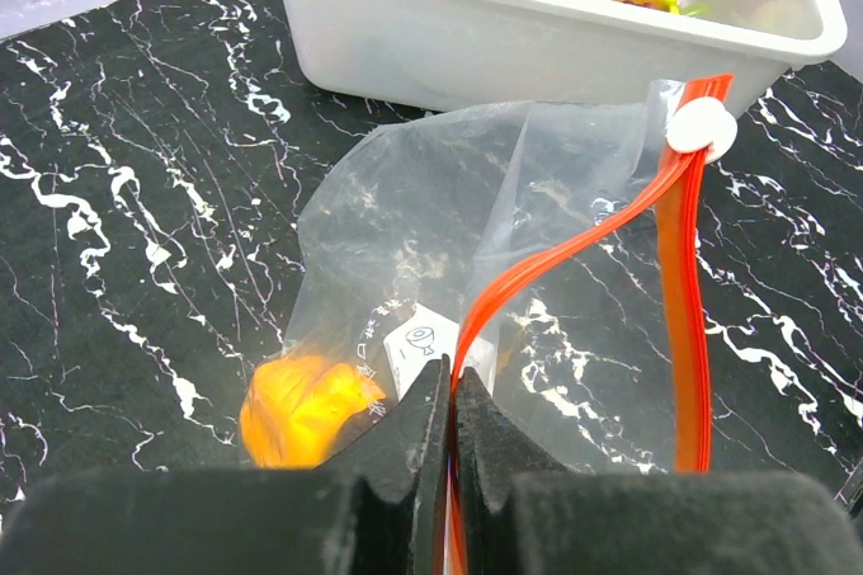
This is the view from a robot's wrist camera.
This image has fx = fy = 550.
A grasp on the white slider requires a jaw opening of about 16 millimetres.
